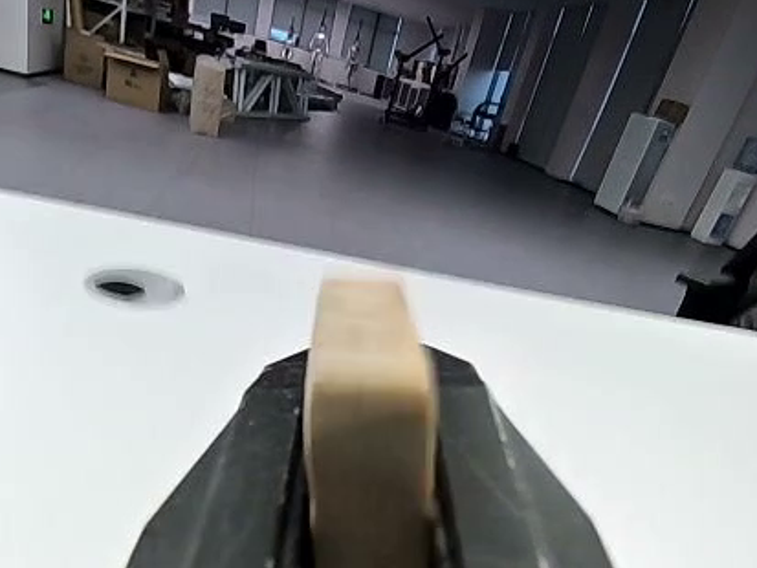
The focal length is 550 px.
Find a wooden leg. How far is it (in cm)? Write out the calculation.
Position in the image: (371, 404)
Endpoints: (312, 506), (433, 506)
Size in pixels = 433 - 312 = 121 px
True size ≈ 1.3 cm
Depth = focal length * true size / size in pixels = 550 * 1.3 / 121 = 5.9 cm
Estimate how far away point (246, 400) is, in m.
0.08
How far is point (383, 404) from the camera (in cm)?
5.9
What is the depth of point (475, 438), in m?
0.07
